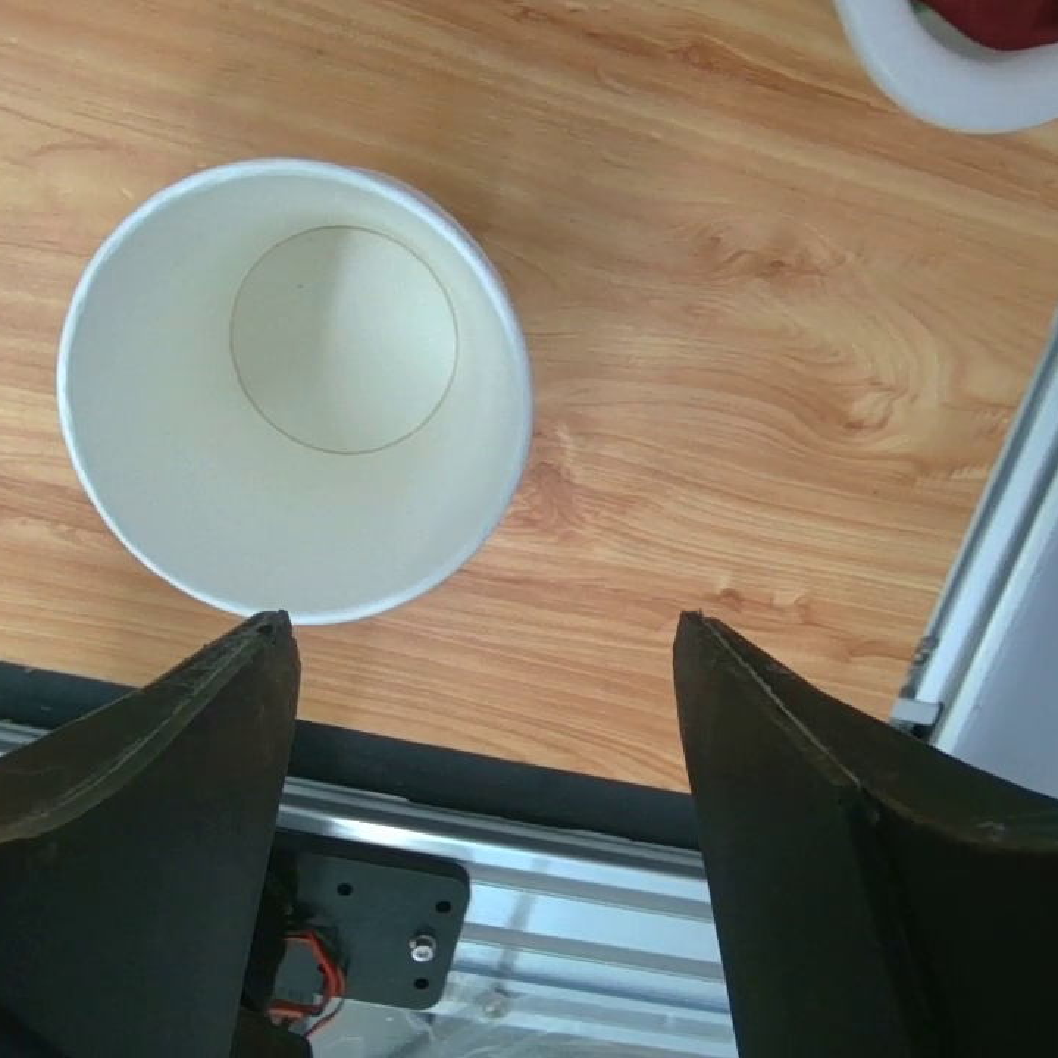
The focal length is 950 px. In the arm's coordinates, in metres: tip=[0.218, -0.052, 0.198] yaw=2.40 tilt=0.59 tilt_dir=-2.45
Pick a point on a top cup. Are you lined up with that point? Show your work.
Top cup: pixel (294, 372)
Spot straight below the gripper: (468, 552)
Offset right in the image ≈ -0.043 m
Offset up in the image ≈ 0.025 m
Image right, in the arm's axes = (cos(yaw), sin(yaw)) = (cos(2.40), sin(2.40)) = (-0.737, 0.675)
Image up, in the arm's axes = (-sin(yaw), cos(yaw)) = (-0.675, -0.737)
Move = offset right × image right + offset up × image up = -0.043 × (-0.737, 0.675) + 0.025 × (-0.675, -0.737) = (0.015, -0.047) m
Goal = tip + move = (0.218, -0.052) + (0.015, -0.047) = (0.233, -0.099) m
Length of the move = √(0.015² + (-0.047)²) = 0.049 m
Lined up (within 0.02 m)? 0.049 ≥ 0.02, so no
